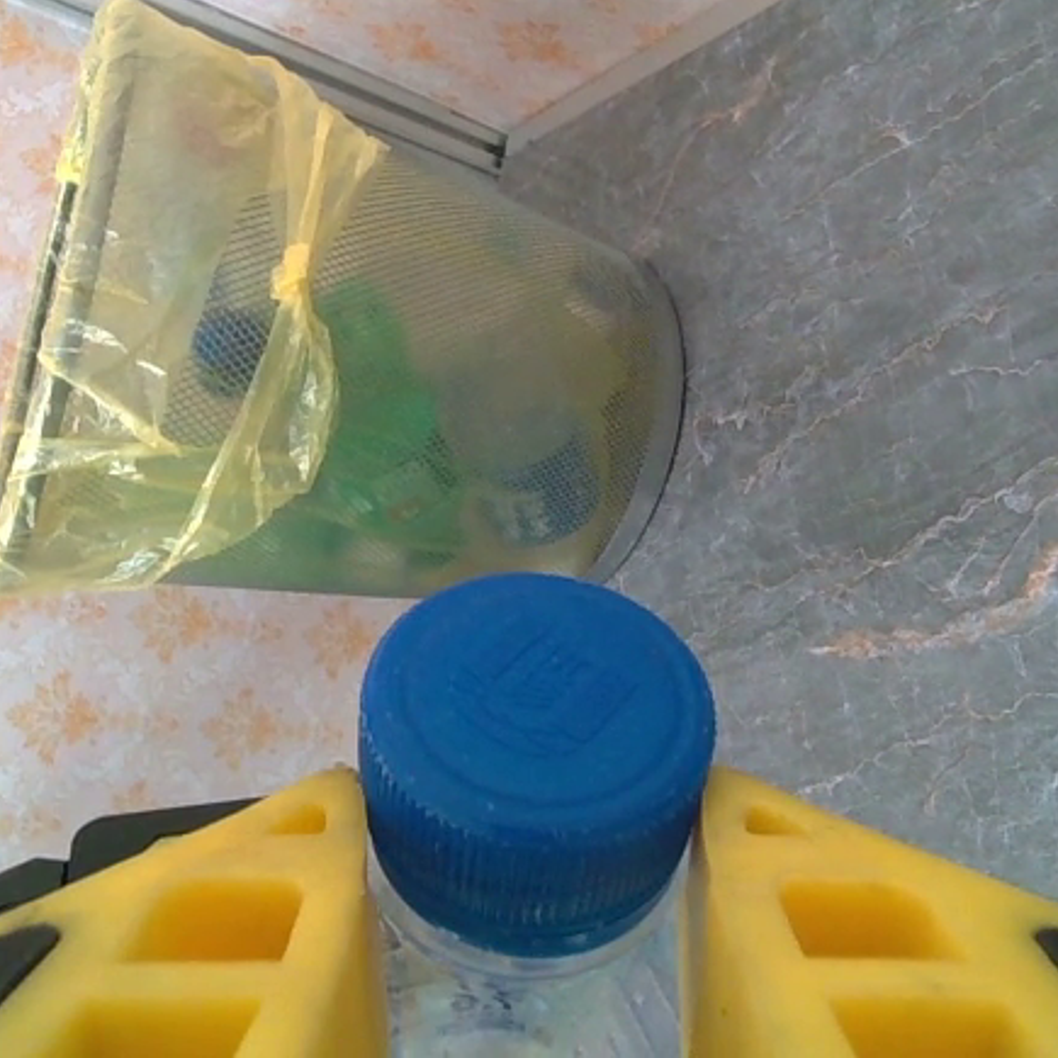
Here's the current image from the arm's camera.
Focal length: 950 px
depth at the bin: 34.3cm
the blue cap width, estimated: 3.0cm
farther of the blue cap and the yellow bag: the yellow bag
